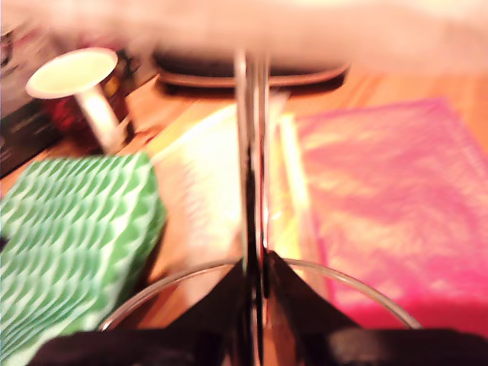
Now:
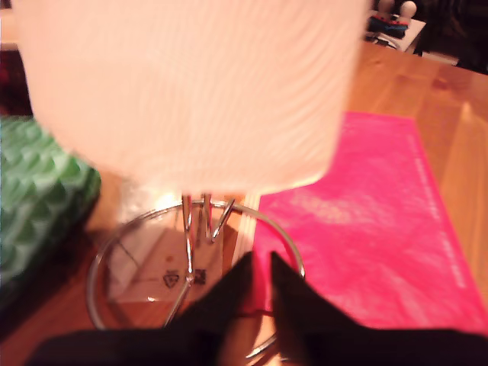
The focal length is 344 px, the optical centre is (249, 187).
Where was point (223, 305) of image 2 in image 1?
on the gripper
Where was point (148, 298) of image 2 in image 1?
hidden
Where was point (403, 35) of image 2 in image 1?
out of view
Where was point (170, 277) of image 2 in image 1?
hidden
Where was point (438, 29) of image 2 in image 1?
out of view
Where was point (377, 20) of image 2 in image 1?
out of view
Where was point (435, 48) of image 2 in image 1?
out of view
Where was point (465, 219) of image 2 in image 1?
out of view
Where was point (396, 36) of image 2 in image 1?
out of view
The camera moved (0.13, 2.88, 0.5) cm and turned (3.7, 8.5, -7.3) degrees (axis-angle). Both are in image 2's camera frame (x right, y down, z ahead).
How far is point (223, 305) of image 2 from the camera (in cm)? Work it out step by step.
Same point in image 1: it moves with the camera, so can't triangulate
Depth ≈ 9.0 cm
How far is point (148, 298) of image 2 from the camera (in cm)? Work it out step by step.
Same point in image 1: hidden, so can't triangulate
Depth ≈ 21.6 cm
